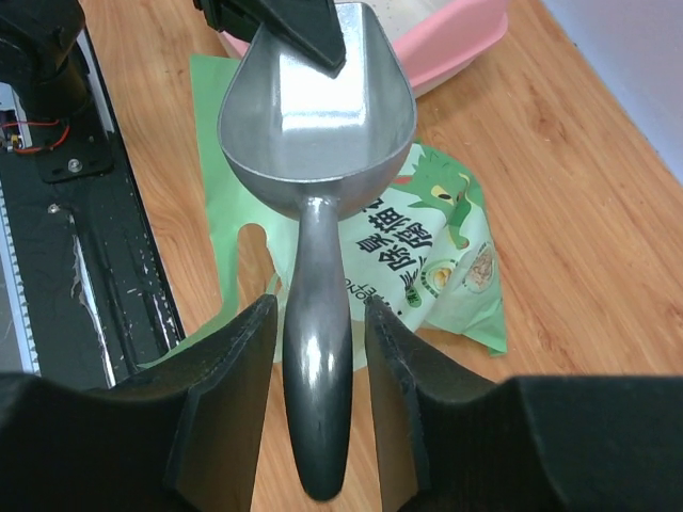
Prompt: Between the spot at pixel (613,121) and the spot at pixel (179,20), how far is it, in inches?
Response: ~25.5 inches.

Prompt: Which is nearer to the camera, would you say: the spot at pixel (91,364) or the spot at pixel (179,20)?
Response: The spot at pixel (91,364).

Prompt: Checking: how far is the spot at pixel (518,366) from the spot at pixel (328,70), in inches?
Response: ~15.0 inches.

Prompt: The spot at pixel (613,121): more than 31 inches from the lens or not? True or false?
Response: False.

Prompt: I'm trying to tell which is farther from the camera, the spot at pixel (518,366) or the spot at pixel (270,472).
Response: The spot at pixel (518,366).

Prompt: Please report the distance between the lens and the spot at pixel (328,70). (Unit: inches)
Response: ~8.3 inches.

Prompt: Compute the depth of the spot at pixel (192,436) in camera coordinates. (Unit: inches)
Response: ~2.4 inches.

